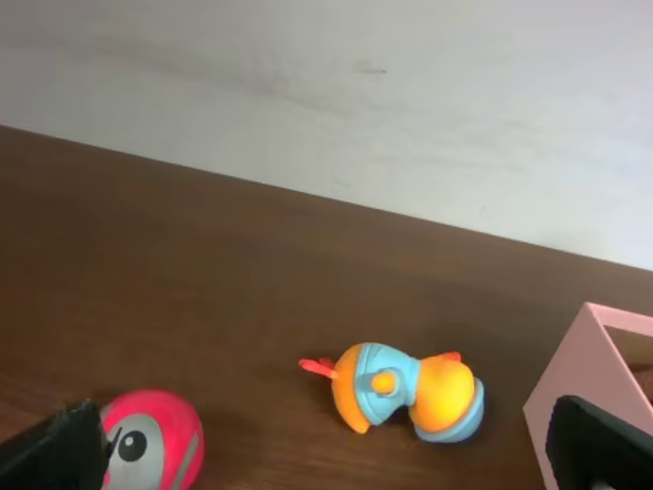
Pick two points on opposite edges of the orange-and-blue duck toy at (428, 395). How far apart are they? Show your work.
True size ≈ 9.6 cm
Edge pixels: (333, 384), (482, 402)
Apparent size = √((482 − 333)² + (402 − 384)²) = 150 px
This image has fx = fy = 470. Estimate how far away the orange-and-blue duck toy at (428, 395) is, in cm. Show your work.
Distance from the camera = focal length × true size / apparent size = 470 × 9.6 / 150 = 30.1 cm
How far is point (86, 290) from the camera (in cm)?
37.9
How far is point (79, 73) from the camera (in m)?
0.589
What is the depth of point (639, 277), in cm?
58.5
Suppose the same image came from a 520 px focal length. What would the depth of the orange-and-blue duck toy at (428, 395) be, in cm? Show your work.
Distance from the camera = focal length × true size / apparent size = 520 × 9.6 / 150 = 33.3 cm
